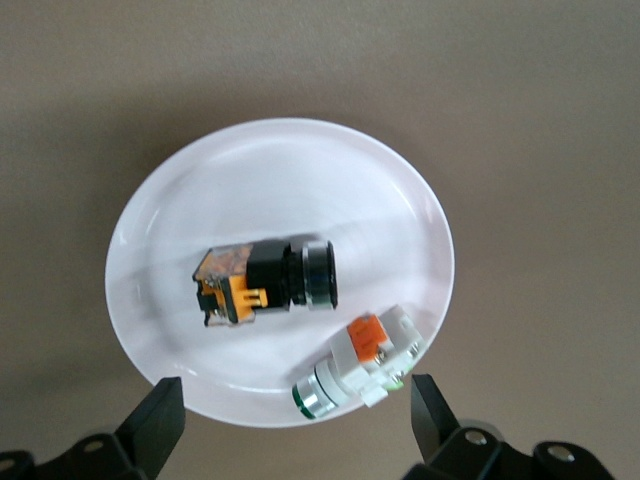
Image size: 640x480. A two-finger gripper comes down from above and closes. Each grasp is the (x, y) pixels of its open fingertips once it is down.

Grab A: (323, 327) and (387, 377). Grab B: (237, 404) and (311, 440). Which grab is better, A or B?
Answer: A

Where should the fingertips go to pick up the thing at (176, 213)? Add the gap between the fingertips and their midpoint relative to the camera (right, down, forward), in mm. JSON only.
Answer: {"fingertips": [[302, 326], [356, 416]], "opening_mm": 84, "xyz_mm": [6, 84, 244]}

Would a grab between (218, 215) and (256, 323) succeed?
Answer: Yes

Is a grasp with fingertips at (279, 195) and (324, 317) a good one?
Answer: Yes

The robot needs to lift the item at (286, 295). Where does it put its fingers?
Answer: [[197, 308], [328, 210]]

